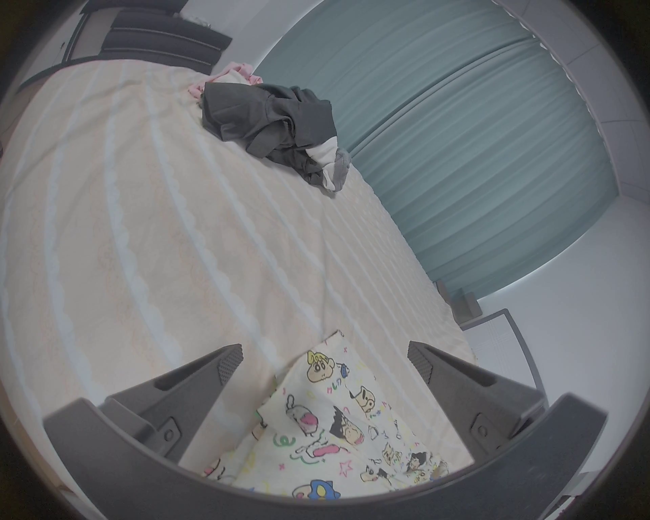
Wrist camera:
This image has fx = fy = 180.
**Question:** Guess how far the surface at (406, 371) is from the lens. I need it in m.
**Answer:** 0.343 meters

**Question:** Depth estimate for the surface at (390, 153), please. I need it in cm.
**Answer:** 120.1 centimeters

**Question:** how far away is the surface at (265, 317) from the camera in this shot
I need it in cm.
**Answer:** 18.7 centimeters

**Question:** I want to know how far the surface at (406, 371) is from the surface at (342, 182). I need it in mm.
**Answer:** 524 millimeters

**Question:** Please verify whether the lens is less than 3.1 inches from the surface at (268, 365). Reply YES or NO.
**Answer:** NO

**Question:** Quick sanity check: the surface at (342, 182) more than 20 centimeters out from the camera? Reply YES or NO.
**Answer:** YES

